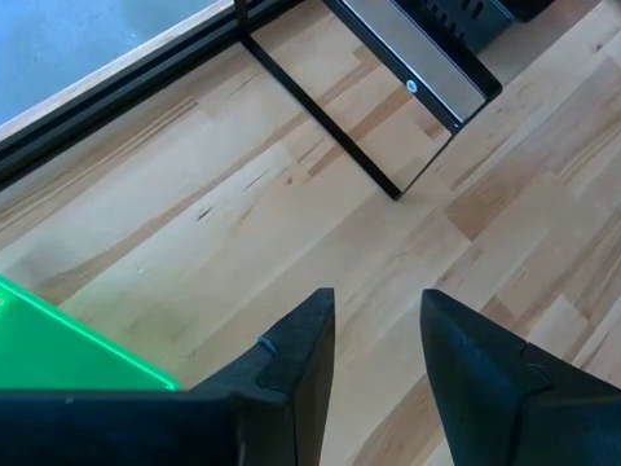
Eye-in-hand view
### Left/right offset of the green basket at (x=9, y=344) with respect to the end effector in inches?
9.5 to the left

### How much reach is still needed along the approach axis to get level with the green basket in inches? Leave out the unit.
5.6

